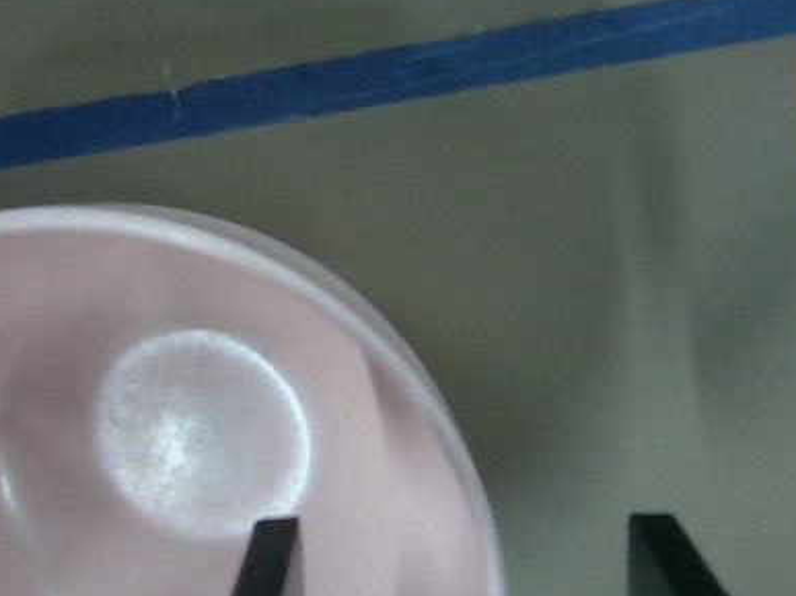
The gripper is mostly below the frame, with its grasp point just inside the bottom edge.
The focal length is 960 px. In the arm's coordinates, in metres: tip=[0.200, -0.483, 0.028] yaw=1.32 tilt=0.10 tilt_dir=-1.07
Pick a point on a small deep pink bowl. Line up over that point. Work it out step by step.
Small deep pink bowl: at (15, 438)
Spot straight below the gripper: (463, 568)
Gap right in the image: about -0.091 m
Gap up in the image: about 0.011 m
Image right, in the arm's axes = (cos(yaw), sin(yaw)) = (cos(1.32), sin(1.32)) = (0.248, 0.969)
Image up, in the arm's axes = (-sin(yaw), cos(yaw)) = (-0.969, 0.248)
Move = gap right * image right + gap up * image up = -0.091 * (0.248, 0.969) + 0.011 * (-0.969, 0.248) = (-0.033, -0.085) m
New position = tip + move = (0.200, -0.483) + (-0.033, -0.085) = (0.167, -0.568) m
Length of the move = sqrt((-0.033)^2 + (-0.085)^2) = 0.091 m
Lined up before moving (within 0.02 m)? 0.091 >= 0.02, so no
